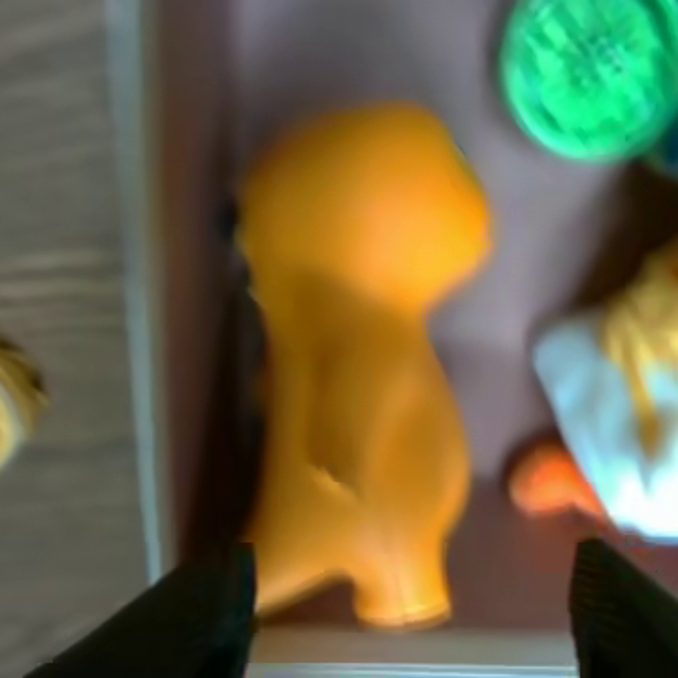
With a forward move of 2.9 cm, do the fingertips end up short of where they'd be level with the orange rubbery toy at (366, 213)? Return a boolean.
True
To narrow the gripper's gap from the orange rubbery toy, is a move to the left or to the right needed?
Left.
